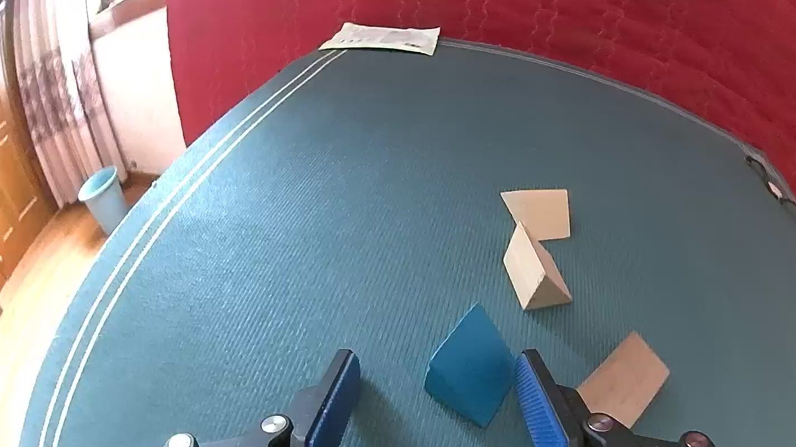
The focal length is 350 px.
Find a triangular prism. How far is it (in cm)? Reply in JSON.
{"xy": [538, 283], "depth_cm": 13.8}
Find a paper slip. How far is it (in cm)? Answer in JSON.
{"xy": [352, 37], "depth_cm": 37.9}
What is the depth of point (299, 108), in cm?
25.2
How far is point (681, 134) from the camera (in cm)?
33.5
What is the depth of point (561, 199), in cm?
18.0
